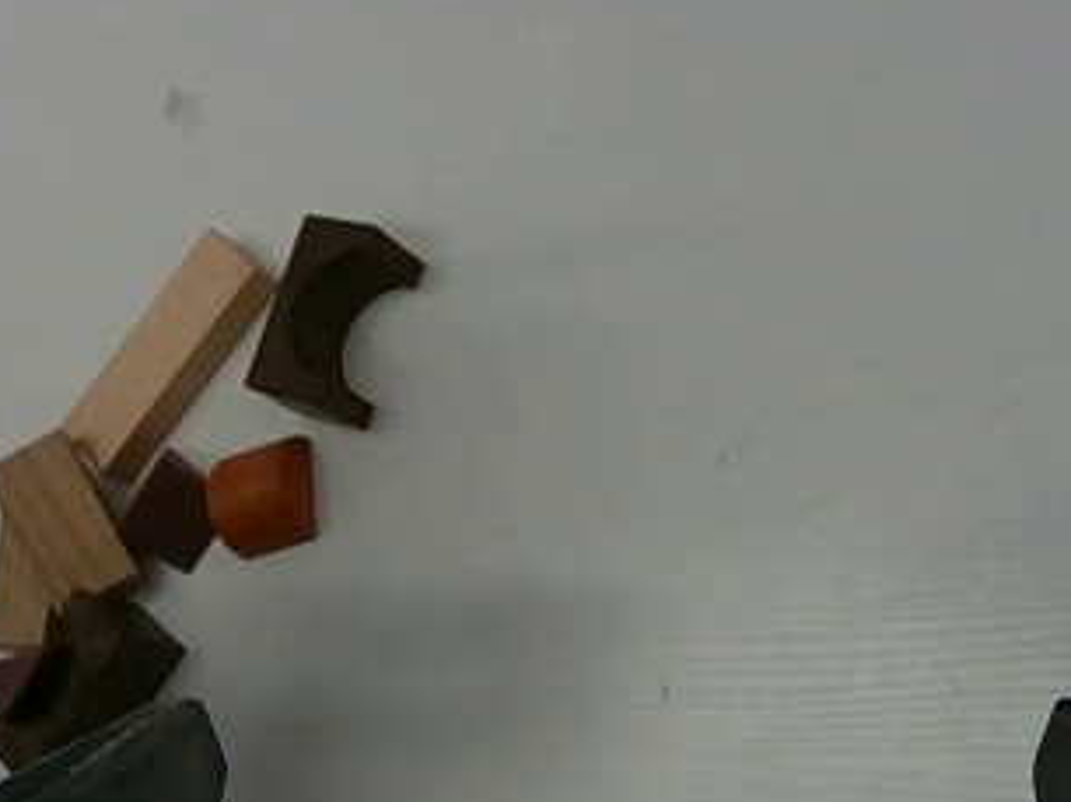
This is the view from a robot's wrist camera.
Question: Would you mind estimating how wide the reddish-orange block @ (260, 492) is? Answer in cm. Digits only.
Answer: 3.4

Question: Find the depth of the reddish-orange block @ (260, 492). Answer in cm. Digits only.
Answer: 43.6

